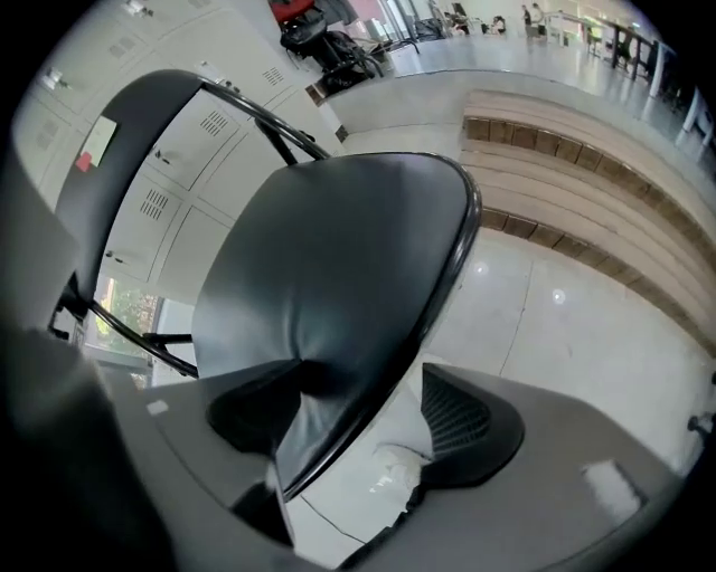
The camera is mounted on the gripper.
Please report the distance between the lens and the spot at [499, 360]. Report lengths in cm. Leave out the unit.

35.3

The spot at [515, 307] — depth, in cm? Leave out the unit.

37.3

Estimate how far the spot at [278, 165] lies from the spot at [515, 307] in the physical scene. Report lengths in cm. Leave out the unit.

89.1

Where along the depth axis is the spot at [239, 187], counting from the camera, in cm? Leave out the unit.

43.4

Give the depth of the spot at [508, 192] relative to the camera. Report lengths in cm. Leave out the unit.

37.0

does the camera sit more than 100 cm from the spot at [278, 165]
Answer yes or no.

no

